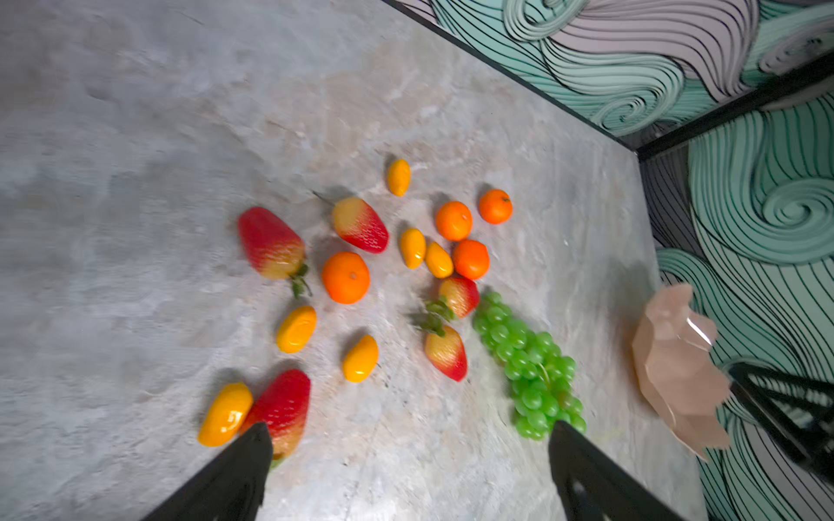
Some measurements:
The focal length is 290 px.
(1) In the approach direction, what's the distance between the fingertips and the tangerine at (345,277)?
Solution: 15.3 cm
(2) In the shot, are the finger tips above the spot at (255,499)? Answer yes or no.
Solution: yes
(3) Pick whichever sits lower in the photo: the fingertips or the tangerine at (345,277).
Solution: the fingertips
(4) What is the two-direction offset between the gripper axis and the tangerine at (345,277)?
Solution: left 5.4 cm / down 3.1 cm
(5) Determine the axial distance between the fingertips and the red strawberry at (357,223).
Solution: 18.8 cm
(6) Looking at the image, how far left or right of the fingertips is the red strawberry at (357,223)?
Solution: left 4.7 cm
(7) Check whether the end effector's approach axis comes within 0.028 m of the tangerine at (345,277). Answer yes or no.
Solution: no
